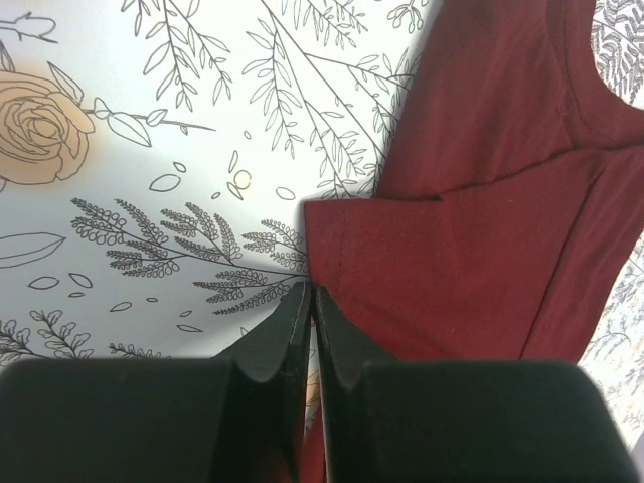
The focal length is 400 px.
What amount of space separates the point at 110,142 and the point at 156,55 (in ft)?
0.083

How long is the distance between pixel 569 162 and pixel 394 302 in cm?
12.6

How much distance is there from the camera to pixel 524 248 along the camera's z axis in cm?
21.0

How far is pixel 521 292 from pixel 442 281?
0.245 feet

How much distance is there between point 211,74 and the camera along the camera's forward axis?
110 millimetres

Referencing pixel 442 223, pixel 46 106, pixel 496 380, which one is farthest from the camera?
pixel 442 223

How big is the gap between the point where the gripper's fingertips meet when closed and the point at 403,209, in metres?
0.049

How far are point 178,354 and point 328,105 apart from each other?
99 millimetres

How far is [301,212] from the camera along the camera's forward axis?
0.141m

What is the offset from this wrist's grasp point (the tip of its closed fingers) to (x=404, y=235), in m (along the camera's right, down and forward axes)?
(0.038, -0.022, 0.012)

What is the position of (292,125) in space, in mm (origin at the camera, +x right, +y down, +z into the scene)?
(-7, -39, 127)

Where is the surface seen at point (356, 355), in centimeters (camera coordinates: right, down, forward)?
(0.9, 2.3, 8.2)

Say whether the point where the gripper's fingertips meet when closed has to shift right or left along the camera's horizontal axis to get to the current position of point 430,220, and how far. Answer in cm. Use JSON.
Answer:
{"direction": "right", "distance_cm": 5.0}

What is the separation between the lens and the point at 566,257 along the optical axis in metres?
0.236

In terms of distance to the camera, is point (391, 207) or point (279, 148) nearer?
point (279, 148)

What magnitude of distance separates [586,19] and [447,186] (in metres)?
0.102

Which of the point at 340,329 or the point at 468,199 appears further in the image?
the point at 468,199

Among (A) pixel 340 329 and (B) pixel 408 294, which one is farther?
(B) pixel 408 294

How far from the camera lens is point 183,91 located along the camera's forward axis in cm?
10.7

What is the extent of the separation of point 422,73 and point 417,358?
128mm

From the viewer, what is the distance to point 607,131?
221 millimetres

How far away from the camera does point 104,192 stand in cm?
10.6

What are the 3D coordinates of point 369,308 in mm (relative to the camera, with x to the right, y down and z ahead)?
(24, 27, 167)

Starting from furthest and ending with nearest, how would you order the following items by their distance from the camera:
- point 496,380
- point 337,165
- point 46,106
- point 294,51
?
point 337,165 > point 294,51 > point 46,106 > point 496,380

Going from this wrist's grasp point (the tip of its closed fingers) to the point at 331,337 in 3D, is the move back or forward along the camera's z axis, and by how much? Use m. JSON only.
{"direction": "back", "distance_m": 0.057}

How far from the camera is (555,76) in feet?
0.588

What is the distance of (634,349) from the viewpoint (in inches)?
16.59
